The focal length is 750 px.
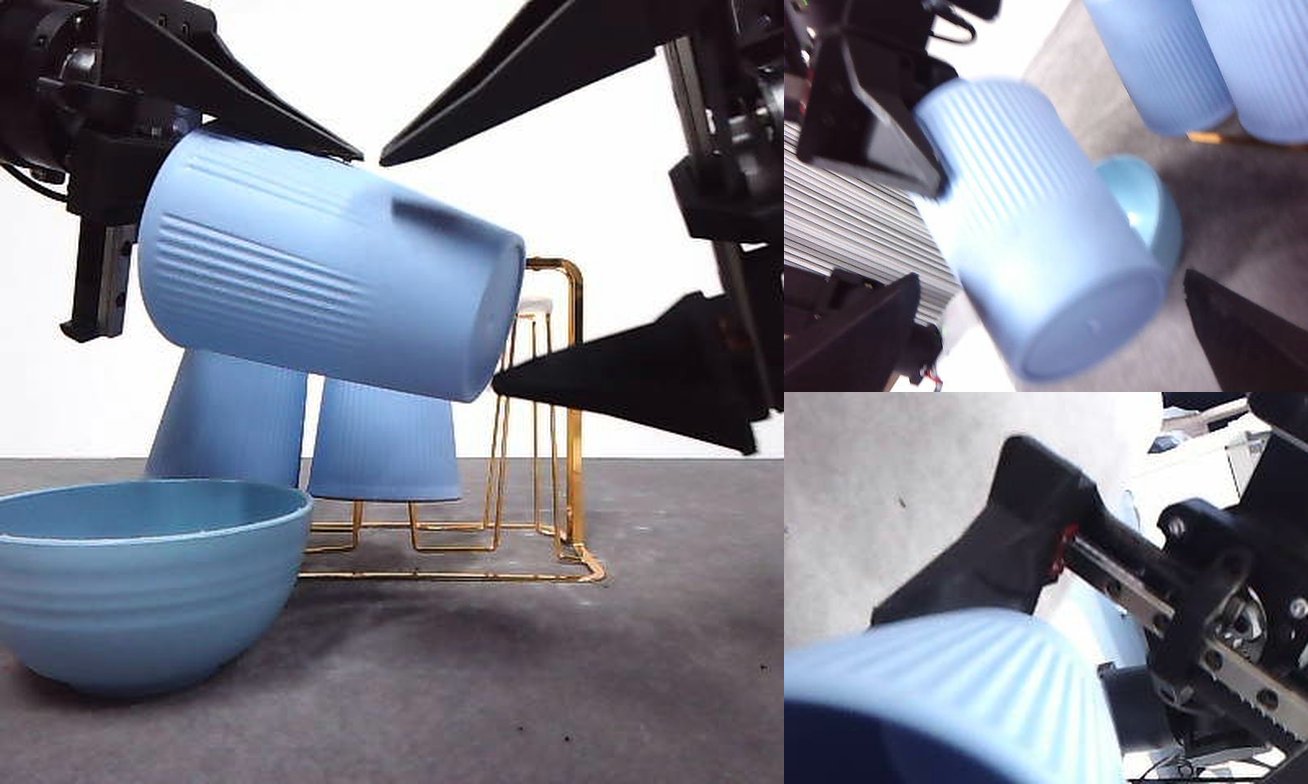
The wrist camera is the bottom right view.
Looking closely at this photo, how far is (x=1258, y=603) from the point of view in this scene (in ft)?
0.720

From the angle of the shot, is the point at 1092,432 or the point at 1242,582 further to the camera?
the point at 1092,432

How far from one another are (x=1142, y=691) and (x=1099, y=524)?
0.886ft

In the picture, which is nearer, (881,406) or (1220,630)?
(1220,630)

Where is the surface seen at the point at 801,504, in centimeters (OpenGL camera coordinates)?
(-9.9, 3.4, -32.4)

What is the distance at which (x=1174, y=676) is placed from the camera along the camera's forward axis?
23.0 cm

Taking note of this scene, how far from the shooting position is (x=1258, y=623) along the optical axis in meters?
0.218

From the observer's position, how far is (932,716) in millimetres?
80

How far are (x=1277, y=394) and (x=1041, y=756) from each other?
0.475 ft

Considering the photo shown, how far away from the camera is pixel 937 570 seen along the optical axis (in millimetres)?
190

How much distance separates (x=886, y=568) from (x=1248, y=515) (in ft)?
0.623

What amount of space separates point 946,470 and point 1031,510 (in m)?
0.211

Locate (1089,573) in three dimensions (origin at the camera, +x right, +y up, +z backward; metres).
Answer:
(0.014, 0.005, -0.248)

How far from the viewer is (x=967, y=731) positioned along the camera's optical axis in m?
0.080

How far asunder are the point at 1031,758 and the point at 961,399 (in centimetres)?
39.6

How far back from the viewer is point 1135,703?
0.494 meters

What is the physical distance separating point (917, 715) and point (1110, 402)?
631 millimetres

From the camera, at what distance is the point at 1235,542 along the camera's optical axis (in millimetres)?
223

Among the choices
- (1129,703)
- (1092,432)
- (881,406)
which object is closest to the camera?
(881,406)

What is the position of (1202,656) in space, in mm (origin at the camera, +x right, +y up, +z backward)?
(46, -21, -221)

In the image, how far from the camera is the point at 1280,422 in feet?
0.645

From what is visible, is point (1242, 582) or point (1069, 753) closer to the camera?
point (1069, 753)

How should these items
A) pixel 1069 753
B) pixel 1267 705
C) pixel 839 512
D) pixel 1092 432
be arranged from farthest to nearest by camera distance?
pixel 1092 432
pixel 839 512
pixel 1267 705
pixel 1069 753
